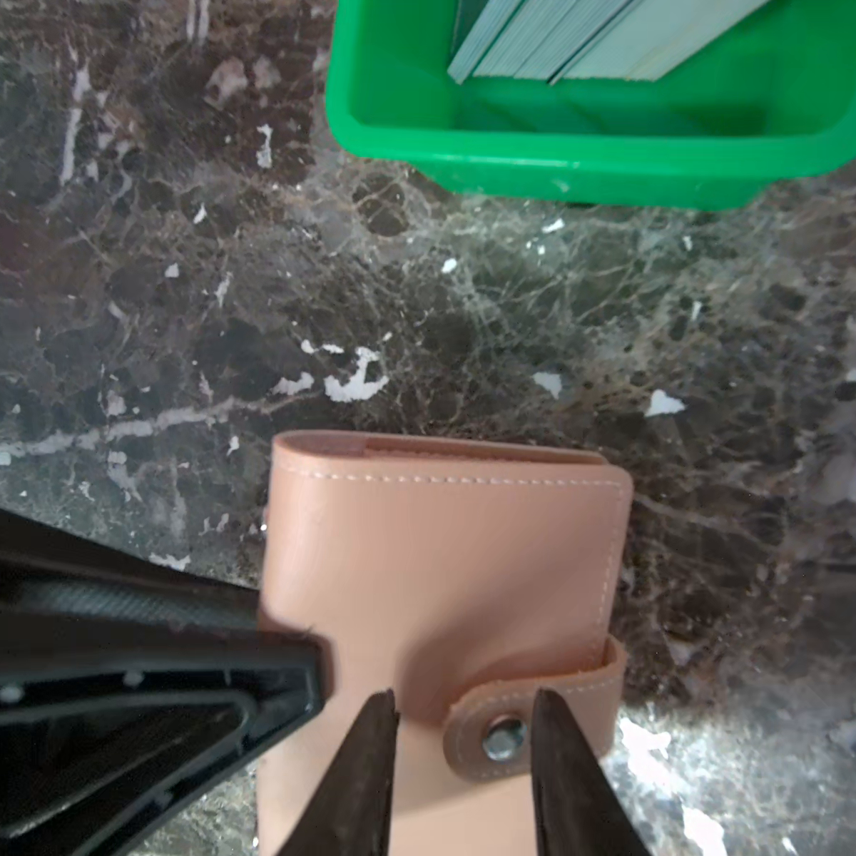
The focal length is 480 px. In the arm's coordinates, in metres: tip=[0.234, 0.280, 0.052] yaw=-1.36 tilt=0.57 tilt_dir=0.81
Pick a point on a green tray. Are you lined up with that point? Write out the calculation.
Green tray: pixel (780, 102)
Where the gripper would land: (453, 719)
Error right in the picture ≈ 0.064 m
Error up in the picture ≈ 0.118 m
Picture right, in the arm's axes = (cos(yaw), sin(yaw)) = (cos(-1.36), sin(-1.36)) = (0.209, -0.978)
Picture up, in the arm's axes = (-sin(yaw), cos(yaw)) = (0.978, 0.209)
Move = error right × picture right + error up × picture up = 0.064 × (0.209, -0.978) + 0.118 × (0.978, 0.209) = (0.129, -0.038) m
Target = tip + move = (0.234, 0.280) + (0.129, -0.038) = (0.363, 0.242) m
Distance to move = √(0.129² + (-0.038)²) = 0.134 m
Lined up (within 0.02 m)? 0.134 ≥ 0.02, so no
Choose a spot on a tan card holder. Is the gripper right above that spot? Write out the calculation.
Tan card holder: pixel (443, 554)
Where the gripper would land: (453, 719)
Error right in the picture ≈ -0.002 m
Error up in the picture ≈ 0.030 m
Picture right, in the arm's axes = (cos(yaw), sin(yaw)) = (cos(-1.36), sin(-1.36)) = (0.209, -0.978)
Picture up, in the arm's axes = (-sin(yaw), cos(yaw)) = (0.978, 0.209)
Move = error right × picture right + error up × picture up = -0.002 × (0.209, -0.978) + 0.030 × (0.978, 0.209) = (0.029, 0.008) m
Target = tip + move = (0.234, 0.280) + (0.029, 0.008) = (0.263, 0.288) m
Distance to move = √(0.029² + 0.008²) = 0.030 m
Lined up (within 0.02 m)? 0.030 ≥ 0.02, so no
